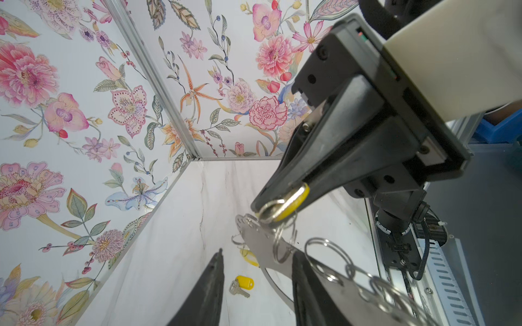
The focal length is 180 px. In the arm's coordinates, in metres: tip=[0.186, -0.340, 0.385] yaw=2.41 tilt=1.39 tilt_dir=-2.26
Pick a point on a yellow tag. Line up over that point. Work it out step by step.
Yellow tag: at (295, 203)
Going straight down, the gripper lands: below the picture
Error right in the picture ~ 0.025 m
Error up in the picture ~ 0.009 m
Picture right, in the arm's axes = (cos(yaw), sin(yaw)) = (cos(2.41), sin(2.41)) = (-0.744, 0.668)
Picture up, in the arm's axes = (-sin(yaw), cos(yaw)) = (-0.668, -0.744)
Move = error right * picture right + error up * picture up = 0.025 * (-0.744, 0.668) + 0.009 * (-0.668, -0.744) = (-0.025, 0.010) m
Target = tip + move = (0.186, -0.340) + (-0.025, 0.010) = (0.161, -0.330) m
Length of the move = sqrt((-0.025)**2 + 0.010**2) = 0.027 m
Already lined up (within 0.02 m)? 0.027 >= 0.02, so no
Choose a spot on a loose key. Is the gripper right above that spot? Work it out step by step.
Loose key: at (243, 283)
Going straight down, the gripper lands: below the picture
Error right in the picture ~ -0.123 m
Error up in the picture ~ 0.136 m
Picture right, in the arm's axes = (cos(yaw), sin(yaw)) = (cos(2.41), sin(2.41)) = (-0.744, 0.668)
Picture up, in the arm's axes = (-sin(yaw), cos(yaw)) = (-0.668, -0.744)
Move = error right * picture right + error up * picture up = -0.123 * (-0.744, 0.668) + 0.136 * (-0.668, -0.744) = (0.001, -0.183) m
Target = tip + move = (0.186, -0.340) + (0.001, -0.183) = (0.187, -0.523) m
Length of the move = sqrt(0.001**2 + (-0.183)**2) = 0.183 m
Lined up (within 0.02 m)? 0.183 >= 0.02, so no
